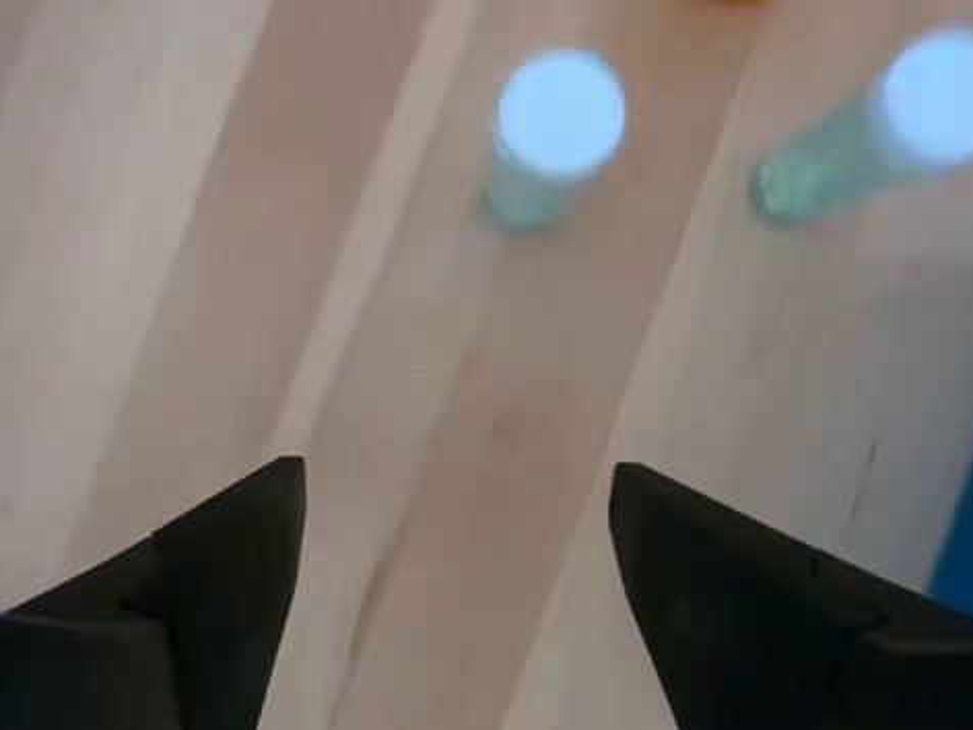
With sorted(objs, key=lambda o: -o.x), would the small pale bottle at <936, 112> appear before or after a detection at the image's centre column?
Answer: Before.
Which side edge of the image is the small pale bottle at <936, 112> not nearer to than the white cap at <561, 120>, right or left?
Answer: Left.
